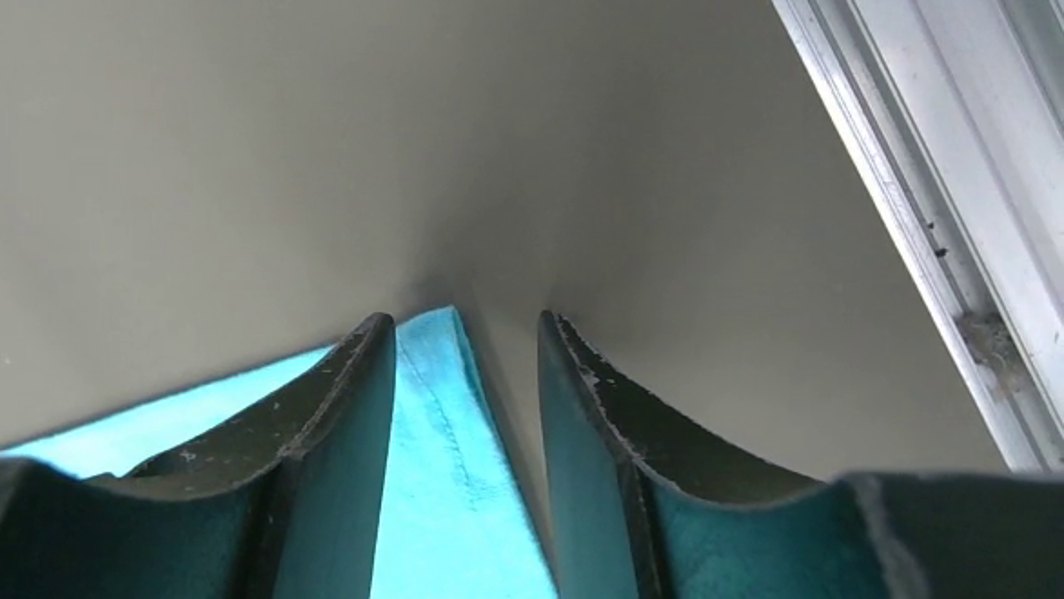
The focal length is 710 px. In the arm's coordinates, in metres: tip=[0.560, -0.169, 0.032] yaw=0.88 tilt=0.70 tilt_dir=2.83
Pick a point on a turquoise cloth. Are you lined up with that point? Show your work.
Turquoise cloth: pixel (460, 589)
Where the gripper would land if lowered vertically: (478, 312)
Gap right in the image ≈ -0.004 m
Gap up in the image ≈ -0.075 m
Image right, in the arm's axes = (cos(yaw), sin(yaw)) = (cos(0.88), sin(0.88)) = (0.637, 0.771)
Image up, in the arm's axes = (-sin(yaw), cos(yaw)) = (-0.771, 0.637)
Move = gap right * image right + gap up * image up = -0.004 * (0.637, 0.771) + (-0.075) * (-0.771, 0.637) = (0.055, -0.051) m
Target = tip + move = (0.560, -0.169) + (0.055, -0.051) = (0.615, -0.220) m
Length of the move = sqrt(0.055^2 + (-0.051)^2) = 0.075 m
Lined up (within 0.02 m)? 0.075 >= 0.02, so no
